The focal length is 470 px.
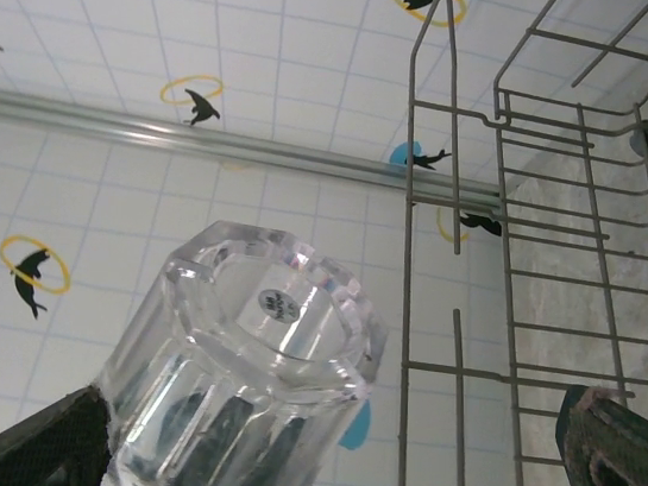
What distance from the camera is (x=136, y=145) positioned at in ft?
2.373

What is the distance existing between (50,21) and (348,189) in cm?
45.9

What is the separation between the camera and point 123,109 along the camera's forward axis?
0.699 metres

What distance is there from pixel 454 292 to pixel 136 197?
20.08 inches

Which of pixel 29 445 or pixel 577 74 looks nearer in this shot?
pixel 29 445

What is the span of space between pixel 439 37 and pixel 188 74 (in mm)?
322

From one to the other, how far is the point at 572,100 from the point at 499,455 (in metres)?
0.487

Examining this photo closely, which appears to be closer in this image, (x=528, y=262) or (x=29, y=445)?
(x=29, y=445)

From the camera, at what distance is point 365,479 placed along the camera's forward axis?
0.619 metres

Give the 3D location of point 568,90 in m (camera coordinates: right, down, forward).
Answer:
(0.291, -0.181, 0.550)

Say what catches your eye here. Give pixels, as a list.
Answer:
- tiny round sticker (280, 305)

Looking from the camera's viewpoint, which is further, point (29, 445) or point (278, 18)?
point (278, 18)

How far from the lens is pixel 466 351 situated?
699mm

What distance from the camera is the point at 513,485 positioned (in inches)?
23.17

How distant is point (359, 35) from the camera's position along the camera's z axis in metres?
0.514

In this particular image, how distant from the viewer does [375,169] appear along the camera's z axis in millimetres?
743

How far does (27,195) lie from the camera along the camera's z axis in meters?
0.675

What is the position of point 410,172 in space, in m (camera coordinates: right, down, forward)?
(0.065, -0.053, 0.349)
